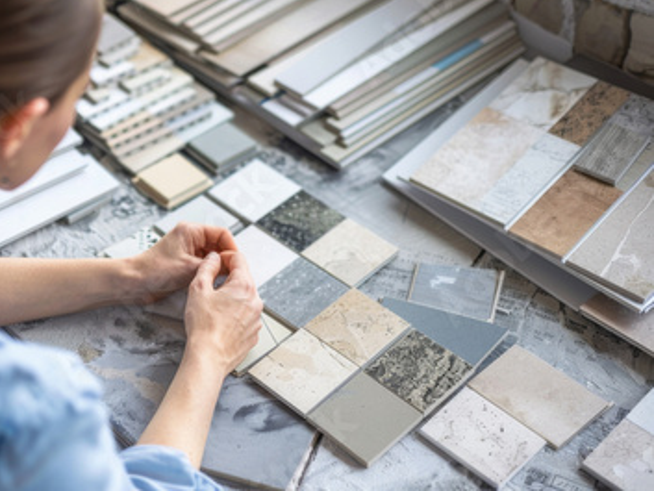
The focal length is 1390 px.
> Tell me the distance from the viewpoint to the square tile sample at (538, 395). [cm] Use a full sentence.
Seen from the camera, the square tile sample at (538, 395) lies at a depth of 109.1 cm.
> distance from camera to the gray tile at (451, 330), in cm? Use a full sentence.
The gray tile at (451, 330) has a depth from the camera of 113.3 cm.
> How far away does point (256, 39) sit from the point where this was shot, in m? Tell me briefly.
The camera is separated from point (256, 39) by 1.372 m.
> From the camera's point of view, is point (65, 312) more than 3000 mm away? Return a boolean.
false
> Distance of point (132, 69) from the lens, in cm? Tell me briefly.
The camera sees point (132, 69) at a depth of 135.9 cm.
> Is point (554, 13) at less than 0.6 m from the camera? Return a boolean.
false
